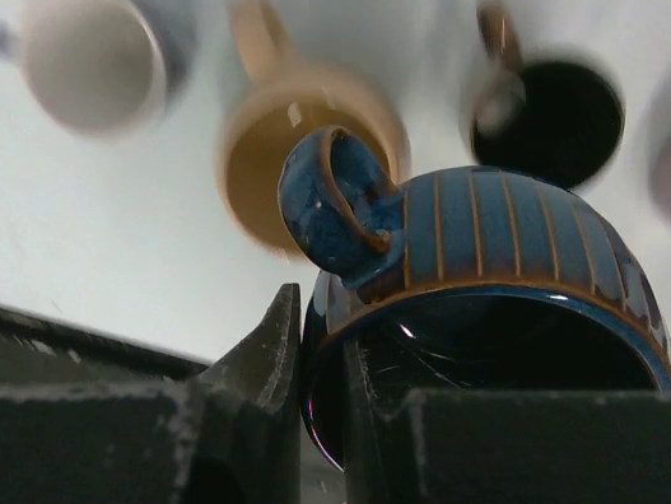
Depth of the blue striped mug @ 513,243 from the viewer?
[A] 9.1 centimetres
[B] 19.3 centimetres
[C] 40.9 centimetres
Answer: [A] 9.1 centimetres
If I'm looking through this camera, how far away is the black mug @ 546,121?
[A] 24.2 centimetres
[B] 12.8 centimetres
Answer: [A] 24.2 centimetres
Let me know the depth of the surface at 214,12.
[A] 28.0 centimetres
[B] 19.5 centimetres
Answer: [A] 28.0 centimetres
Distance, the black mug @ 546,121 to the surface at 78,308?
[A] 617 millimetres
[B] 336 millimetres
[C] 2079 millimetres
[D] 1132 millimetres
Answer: [B] 336 millimetres
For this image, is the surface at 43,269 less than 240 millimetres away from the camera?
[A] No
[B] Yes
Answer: [A] No
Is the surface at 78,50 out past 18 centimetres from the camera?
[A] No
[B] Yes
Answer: [B] Yes
